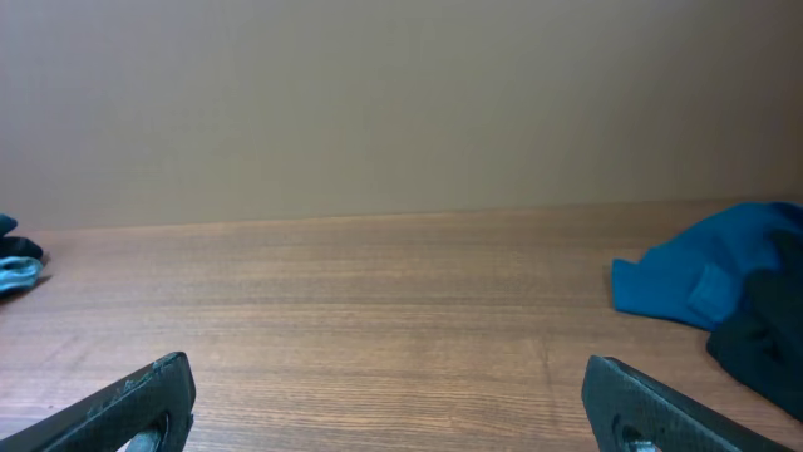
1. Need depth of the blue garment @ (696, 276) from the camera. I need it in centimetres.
Somewhere near 40.0 cm.
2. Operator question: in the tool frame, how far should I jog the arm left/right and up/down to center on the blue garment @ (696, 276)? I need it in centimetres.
Move 29.5 cm to the right and 14.2 cm down.
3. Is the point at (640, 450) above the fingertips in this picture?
No.
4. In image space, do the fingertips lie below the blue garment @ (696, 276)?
Yes.
